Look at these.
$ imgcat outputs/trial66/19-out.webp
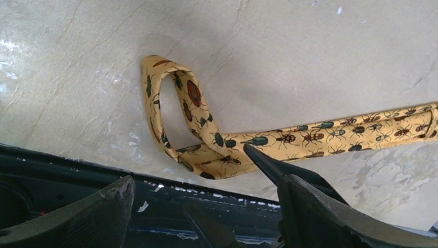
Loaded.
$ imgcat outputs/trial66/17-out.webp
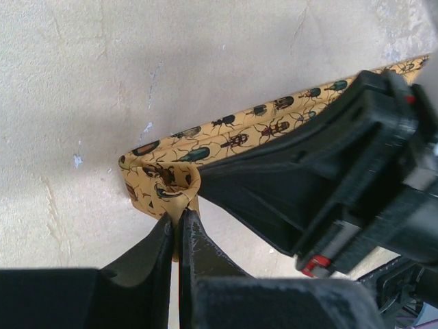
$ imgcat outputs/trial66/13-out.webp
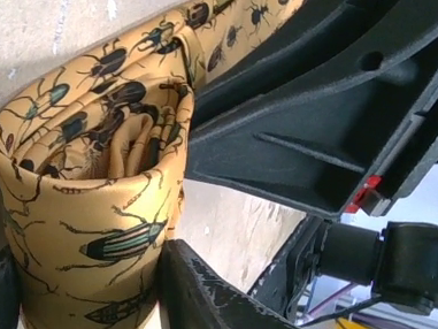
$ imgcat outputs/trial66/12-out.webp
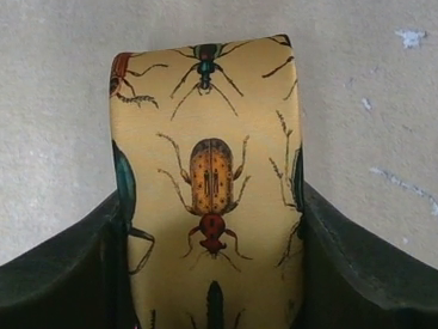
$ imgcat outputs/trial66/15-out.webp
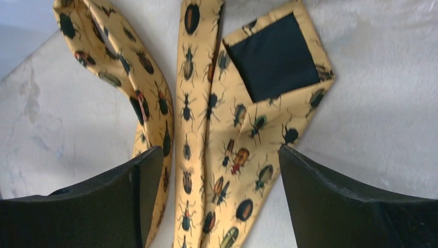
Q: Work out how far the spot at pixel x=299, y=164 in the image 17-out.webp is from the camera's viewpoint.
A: approx. 14.5 cm
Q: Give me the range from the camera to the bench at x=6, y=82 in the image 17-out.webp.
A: approx. 16.1 cm
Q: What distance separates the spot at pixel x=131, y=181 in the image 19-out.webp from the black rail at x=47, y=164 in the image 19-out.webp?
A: approx. 13.5 cm
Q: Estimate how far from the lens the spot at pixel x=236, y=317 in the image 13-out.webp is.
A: approx. 9.1 cm
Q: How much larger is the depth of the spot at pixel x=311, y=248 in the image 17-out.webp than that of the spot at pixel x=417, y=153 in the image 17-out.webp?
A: approx. 4.2 cm
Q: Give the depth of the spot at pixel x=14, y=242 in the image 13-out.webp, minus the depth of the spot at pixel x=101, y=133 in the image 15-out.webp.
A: -11.9 cm
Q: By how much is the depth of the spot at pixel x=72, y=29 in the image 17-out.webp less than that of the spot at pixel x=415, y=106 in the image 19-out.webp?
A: 21.1 cm
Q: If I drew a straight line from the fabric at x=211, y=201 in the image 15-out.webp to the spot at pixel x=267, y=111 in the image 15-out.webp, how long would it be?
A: approx. 9.5 cm
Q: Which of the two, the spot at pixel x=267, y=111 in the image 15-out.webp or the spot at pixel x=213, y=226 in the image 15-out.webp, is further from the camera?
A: the spot at pixel x=213, y=226 in the image 15-out.webp
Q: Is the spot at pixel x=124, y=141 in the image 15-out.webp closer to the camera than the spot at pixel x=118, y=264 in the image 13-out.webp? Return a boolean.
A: false
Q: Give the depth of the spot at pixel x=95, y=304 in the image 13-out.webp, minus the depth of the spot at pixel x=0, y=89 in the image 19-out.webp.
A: -7.4 cm
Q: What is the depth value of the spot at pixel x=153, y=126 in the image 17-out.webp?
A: approx. 21.4 cm
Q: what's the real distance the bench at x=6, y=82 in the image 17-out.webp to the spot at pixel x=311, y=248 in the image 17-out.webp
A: approx. 19.5 cm
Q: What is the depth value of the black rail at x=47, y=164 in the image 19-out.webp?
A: approx. 23.6 cm
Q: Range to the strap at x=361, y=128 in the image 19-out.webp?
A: approx. 35.4 cm
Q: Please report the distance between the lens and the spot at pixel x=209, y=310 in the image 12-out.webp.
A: approx. 11.6 cm
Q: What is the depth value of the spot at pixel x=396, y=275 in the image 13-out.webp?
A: approx. 53.1 cm
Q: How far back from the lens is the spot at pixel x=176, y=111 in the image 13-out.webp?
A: approx. 15.5 cm
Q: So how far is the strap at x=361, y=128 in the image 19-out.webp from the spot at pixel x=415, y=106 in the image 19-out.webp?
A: approx. 10.4 cm
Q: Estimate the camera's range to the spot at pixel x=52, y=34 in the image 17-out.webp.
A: approx. 16.9 cm
